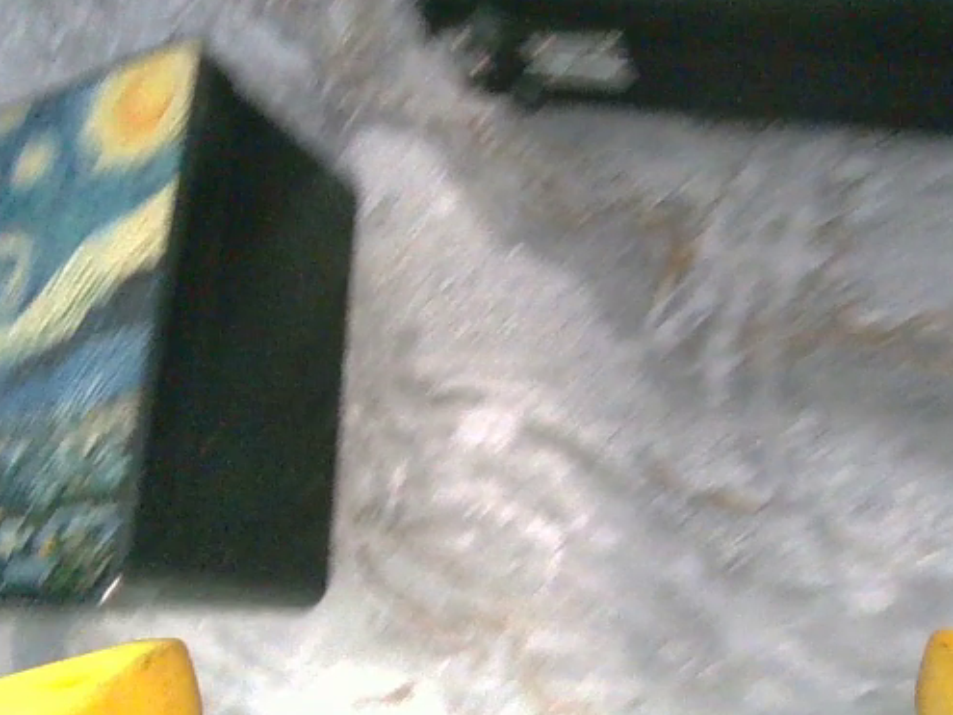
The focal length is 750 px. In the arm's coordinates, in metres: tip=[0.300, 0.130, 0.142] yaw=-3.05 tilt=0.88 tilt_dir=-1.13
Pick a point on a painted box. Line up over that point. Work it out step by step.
Painted box: at (145, 247)
Where the gripper would land: (739, 674)
Error right in the picture ≈ -0.141 m
Error up in the picture ≈ 0.116 m
Picture right, in the arm's axes = (cos(yaw), sin(yaw)) = (cos(-3.05), sin(-3.05)) = (-0.996, -0.091)
Picture up, in the arm's axes = (-sin(yaw), cos(yaw)) = (0.091, -0.996)
Move = error right × picture right + error up × picture up = -0.141 × (-0.996, -0.091) + 0.116 × (0.091, -0.996) = (0.151, -0.103) m
Goal = tip + move = (0.300, 0.130) + (0.151, -0.103) = (0.451, 0.027) m
Length of the move = √(0.151² + (-0.103)²) = 0.183 m
Lined up before the move (within 0.02 m)? 0.183 ≥ 0.02, so no
